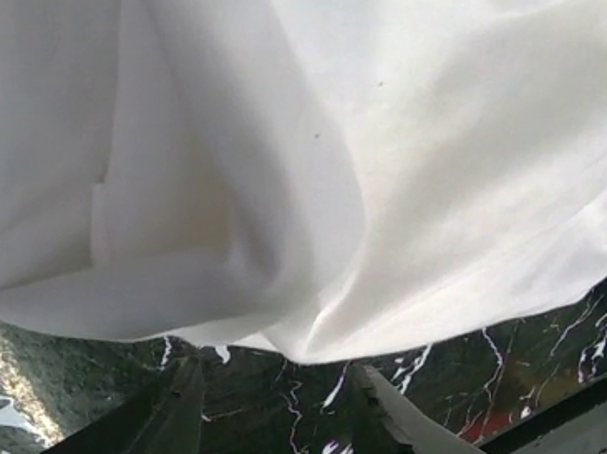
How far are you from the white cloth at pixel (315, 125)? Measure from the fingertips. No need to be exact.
Approximately 6cm.
